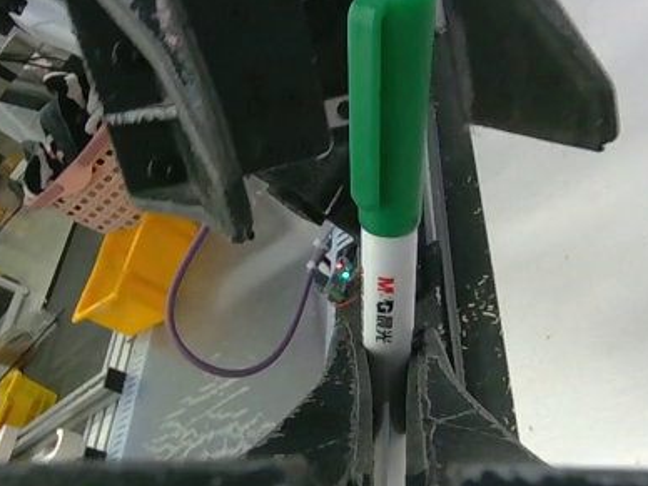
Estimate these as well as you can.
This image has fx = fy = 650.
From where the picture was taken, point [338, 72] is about 208mm away.
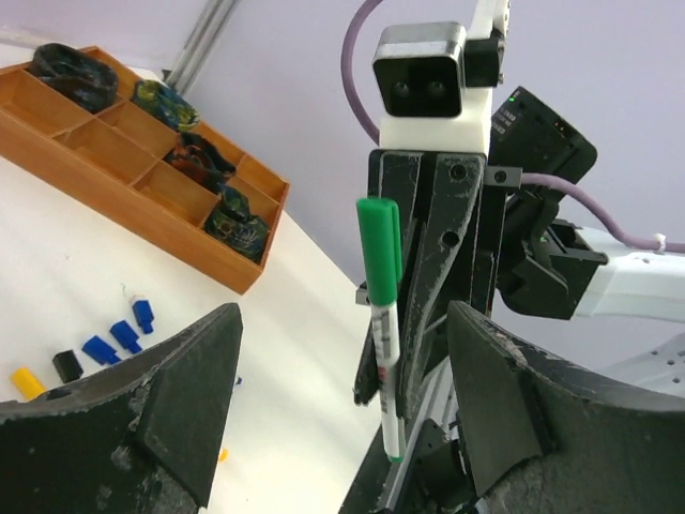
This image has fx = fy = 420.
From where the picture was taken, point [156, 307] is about 427mm away.
